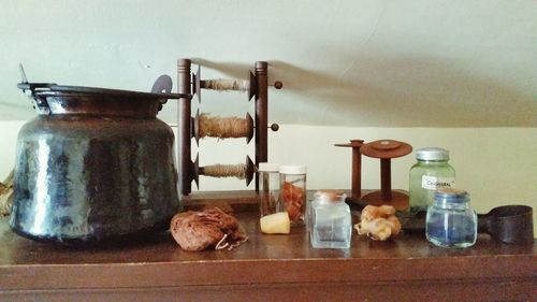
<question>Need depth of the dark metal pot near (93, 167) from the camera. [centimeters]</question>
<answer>65.6 centimeters</answer>
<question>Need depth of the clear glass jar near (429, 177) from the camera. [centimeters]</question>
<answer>83.8 centimeters</answer>
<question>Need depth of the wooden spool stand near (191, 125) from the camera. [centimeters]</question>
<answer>97.2 centimeters</answer>
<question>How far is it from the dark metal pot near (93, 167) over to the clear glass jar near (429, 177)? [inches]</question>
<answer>22.5 inches</answer>
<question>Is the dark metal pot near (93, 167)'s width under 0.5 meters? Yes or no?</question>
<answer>Yes</answer>
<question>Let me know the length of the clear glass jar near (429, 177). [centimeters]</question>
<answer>13.2 centimeters</answer>
